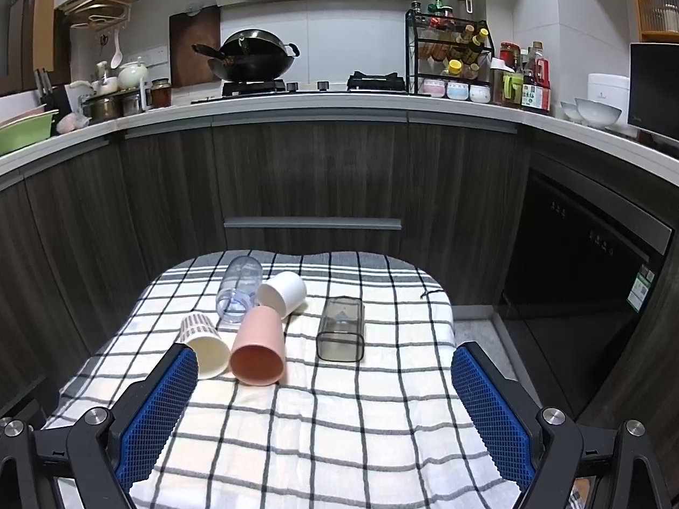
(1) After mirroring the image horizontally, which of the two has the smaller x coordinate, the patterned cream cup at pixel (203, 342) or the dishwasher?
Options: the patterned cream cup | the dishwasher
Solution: the dishwasher
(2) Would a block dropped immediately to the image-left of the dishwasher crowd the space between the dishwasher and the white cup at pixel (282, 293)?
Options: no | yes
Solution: yes
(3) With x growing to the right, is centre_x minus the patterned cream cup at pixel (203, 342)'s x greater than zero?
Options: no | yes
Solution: yes
